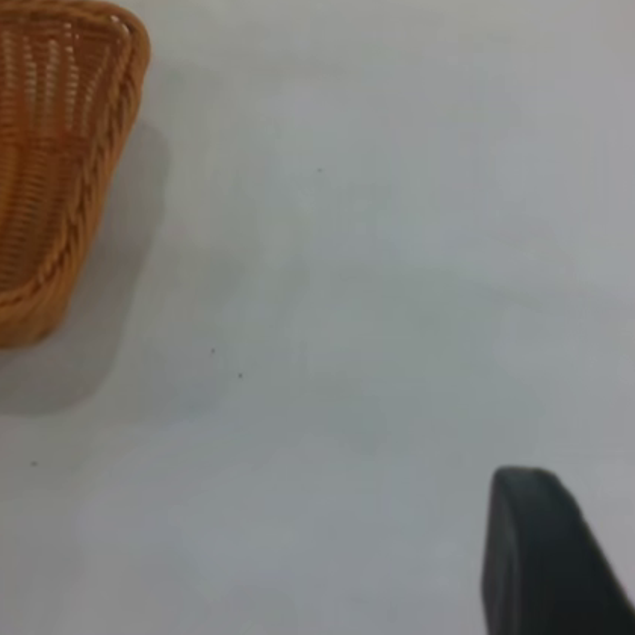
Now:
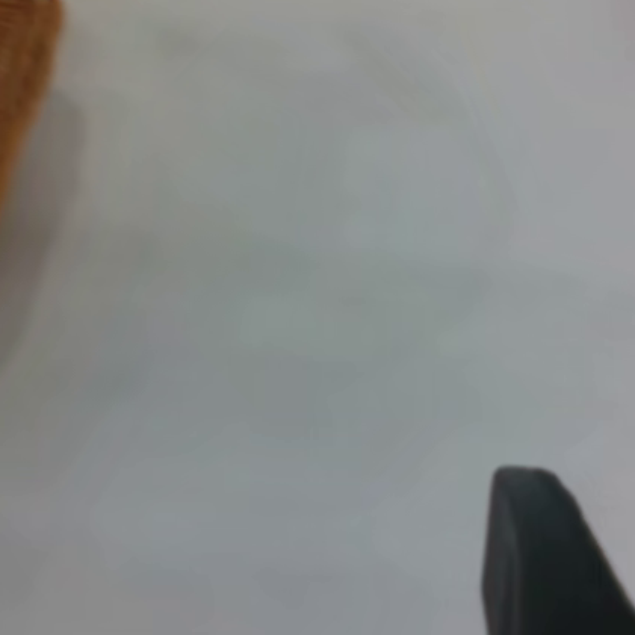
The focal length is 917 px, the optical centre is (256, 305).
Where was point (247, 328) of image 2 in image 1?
[332, 348]
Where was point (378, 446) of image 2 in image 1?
[468, 466]
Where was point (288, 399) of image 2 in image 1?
[374, 419]
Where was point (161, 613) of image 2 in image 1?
[253, 632]
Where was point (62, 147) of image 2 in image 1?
[148, 172]
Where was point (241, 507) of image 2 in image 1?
[330, 527]
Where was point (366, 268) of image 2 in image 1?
[451, 285]
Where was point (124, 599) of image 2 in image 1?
[217, 618]
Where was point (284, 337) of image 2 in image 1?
[370, 357]
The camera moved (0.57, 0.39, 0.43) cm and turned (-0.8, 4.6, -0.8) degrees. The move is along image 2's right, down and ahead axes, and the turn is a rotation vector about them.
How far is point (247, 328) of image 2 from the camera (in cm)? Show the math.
Same point in image 1: (332, 348)
Lens distortion: small
Corrected for the turn = (332, 348) rotated by (0.8, -4.6, 0.8) degrees = (258, 336)
Disparity in x = 258 - 247 = 11 px
Pixels from centre = 258 - 256 = 2 px
Depth = (focal length * move right - pixels from centre * move ahead) / disparity = (917 * 0.57 - 2 * 0.43) / 11 = (522.69 - 0.86) / 11 = 521.83 / 11 = 47.4 cm
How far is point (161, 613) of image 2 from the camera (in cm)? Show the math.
Same point in image 1: (253, 632)
Lens distortion: small
Corrected for the turn = (253, 632) rotated by (0.8, -4.6, 0.8) degrees = (175, 618)
Disparity in x = 175 - 161 = 14 px
Pixels from centre = 175 - 256 = -81 px
Depth = (focal length * move right - pixels from centre * move ahead) / disparity = (917 * 0.57 - (-81) * 0.43) / 14 = (522.69 - (-34.83)) / 14 = 557.52 / 14 = 39.8 cm
